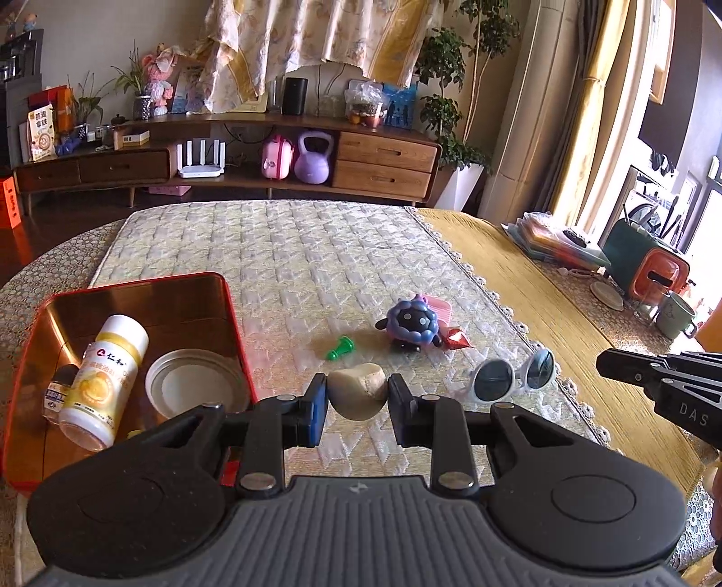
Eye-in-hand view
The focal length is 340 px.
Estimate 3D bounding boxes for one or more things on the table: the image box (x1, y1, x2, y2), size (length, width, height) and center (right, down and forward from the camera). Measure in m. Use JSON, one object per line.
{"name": "green push pin", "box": [326, 335, 355, 361], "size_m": [0.023, 0.013, 0.015], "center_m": [-0.020, 0.052, 0.306]}

